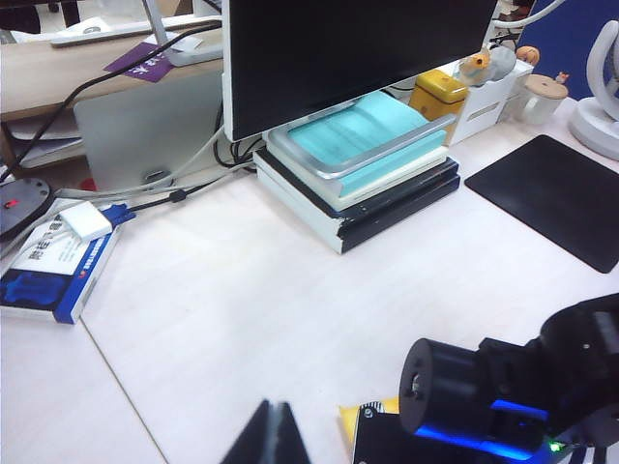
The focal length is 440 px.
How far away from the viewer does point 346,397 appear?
48.7 centimetres

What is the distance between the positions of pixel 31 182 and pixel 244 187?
0.29 metres

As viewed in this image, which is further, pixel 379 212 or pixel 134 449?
pixel 379 212

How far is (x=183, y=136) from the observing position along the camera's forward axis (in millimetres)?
674

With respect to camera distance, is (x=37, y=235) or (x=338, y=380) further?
(x=37, y=235)

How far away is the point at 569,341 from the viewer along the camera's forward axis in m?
0.25

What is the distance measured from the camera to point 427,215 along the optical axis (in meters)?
0.73

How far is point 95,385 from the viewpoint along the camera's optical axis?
0.46 m

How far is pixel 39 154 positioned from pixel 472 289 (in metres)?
0.63

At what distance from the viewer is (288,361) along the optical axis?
51.0cm

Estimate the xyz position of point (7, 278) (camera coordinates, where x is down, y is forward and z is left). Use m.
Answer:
(0.053, 0.513, 0.362)

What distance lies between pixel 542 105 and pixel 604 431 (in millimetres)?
864

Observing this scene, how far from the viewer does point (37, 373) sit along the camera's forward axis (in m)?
0.46

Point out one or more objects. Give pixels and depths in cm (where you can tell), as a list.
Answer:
- rag (347, 417)
- black mat (555, 192): 81.6 cm

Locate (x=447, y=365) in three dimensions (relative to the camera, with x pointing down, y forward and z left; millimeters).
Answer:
(80, 265, -78)

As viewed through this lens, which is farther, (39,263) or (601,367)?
(39,263)

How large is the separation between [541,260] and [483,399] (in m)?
0.50

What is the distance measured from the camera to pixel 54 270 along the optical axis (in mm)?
531
